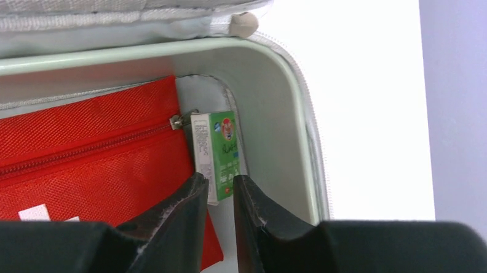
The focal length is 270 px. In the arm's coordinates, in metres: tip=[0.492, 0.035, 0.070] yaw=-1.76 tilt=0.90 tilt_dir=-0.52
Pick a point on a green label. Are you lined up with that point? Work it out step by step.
Green label: at (221, 119)
Spot straight below the gripper: (214, 176)
Gap right in the image ≈ 0.009 m
Gap up in the image ≈ 0.034 m
Image right, in the arm's axes = (cos(yaw), sin(yaw)) = (cos(-1.76), sin(-1.76)) = (-0.188, -0.982)
Image up, in the arm's axes = (-sin(yaw), cos(yaw)) = (0.982, -0.188)
Move = gap right × image right + gap up × image up = 0.009 × (-0.188, -0.982) + 0.034 × (0.982, -0.188) = (0.032, -0.015) m
New position = tip + move = (0.492, 0.035) + (0.032, -0.015) = (0.524, 0.020) m
Distance to move = √(0.032² + (-0.015)²) = 0.035 m
Lined up (within 0.02 m)? 0.035 ≥ 0.02, so no
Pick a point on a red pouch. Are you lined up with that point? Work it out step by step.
Red pouch: at (83, 161)
Spot straight below the gripper: (214, 176)
Gap right in the image ≈ -0.070 m
Gap up in the image ≈ 0.010 m
Image right, in the arm's axes = (cos(yaw), sin(yaw)) = (cos(-1.76), sin(-1.76)) = (-0.188, -0.982)
Image up, in the arm's axes = (-sin(yaw), cos(yaw)) = (0.982, -0.188)
Move = gap right × image right + gap up × image up = -0.070 × (-0.188, -0.982) + 0.010 × (0.982, -0.188) = (0.023, 0.067) m
New position = tip + move = (0.492, 0.035) + (0.023, 0.067) = (0.515, 0.102) m
Distance to move = √(0.023² + 0.067²) = 0.071 m
Lined up (within 0.02 m)? 0.071 ≥ 0.02, so no
